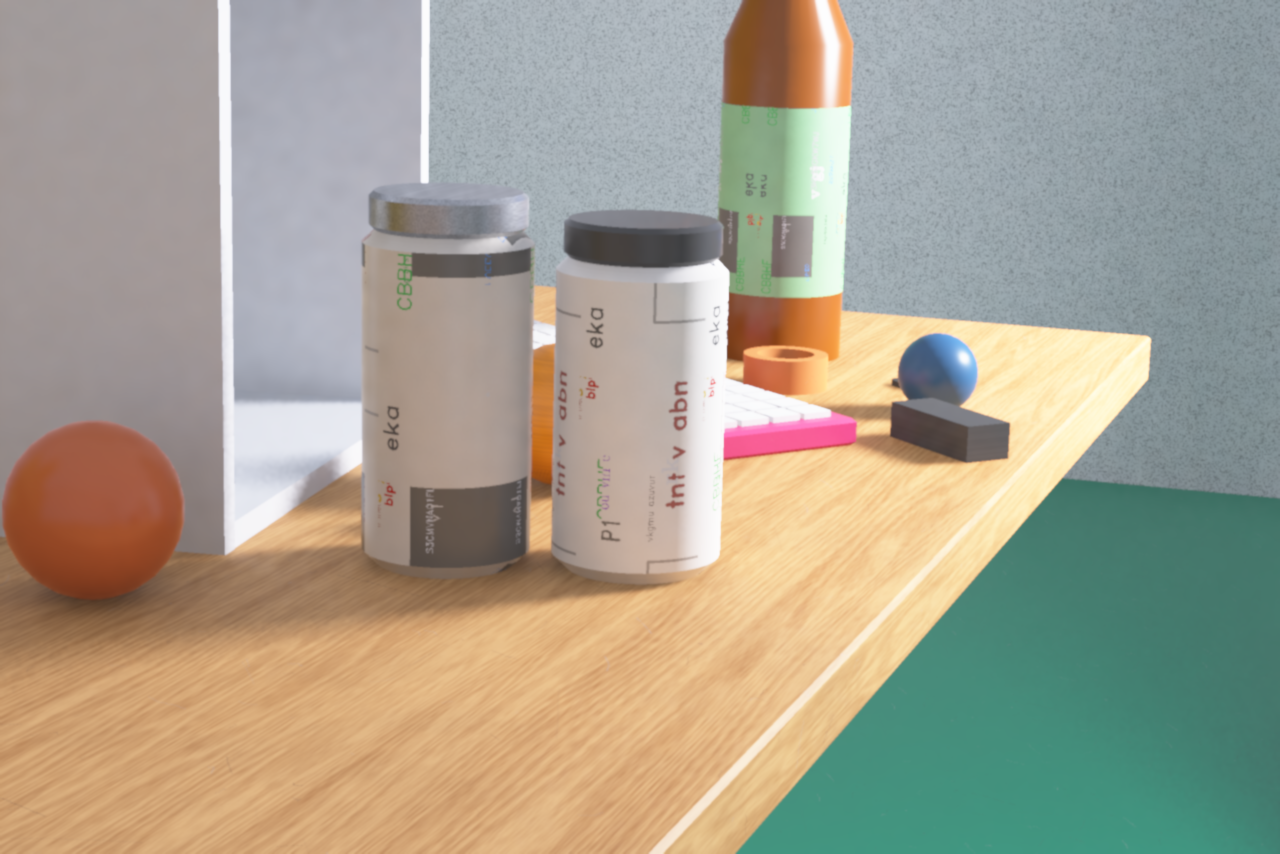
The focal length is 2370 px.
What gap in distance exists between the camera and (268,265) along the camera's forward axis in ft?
3.956

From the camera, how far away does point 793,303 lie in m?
1.385

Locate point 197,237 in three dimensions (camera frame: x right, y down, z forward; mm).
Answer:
(-173, -74, 927)

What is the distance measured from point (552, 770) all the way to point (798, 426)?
1.520 feet

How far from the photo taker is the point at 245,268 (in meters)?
1.209

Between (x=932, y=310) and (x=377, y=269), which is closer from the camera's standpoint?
(x=377, y=269)

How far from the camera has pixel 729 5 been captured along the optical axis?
432.9cm

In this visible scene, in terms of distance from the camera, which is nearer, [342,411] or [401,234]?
[401,234]

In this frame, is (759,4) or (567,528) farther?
(759,4)

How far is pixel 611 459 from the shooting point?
0.911 m

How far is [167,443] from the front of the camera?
0.947 metres

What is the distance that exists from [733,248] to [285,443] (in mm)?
379

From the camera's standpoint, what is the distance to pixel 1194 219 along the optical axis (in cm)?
415.4

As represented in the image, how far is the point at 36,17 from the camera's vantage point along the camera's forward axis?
922mm

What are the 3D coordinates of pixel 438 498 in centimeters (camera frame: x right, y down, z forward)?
(-7.8, 2.8, 91.3)

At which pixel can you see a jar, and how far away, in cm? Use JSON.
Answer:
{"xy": [639, 395], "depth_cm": 90.4}

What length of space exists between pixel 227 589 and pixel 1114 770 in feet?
6.811

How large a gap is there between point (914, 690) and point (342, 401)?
6.536 feet
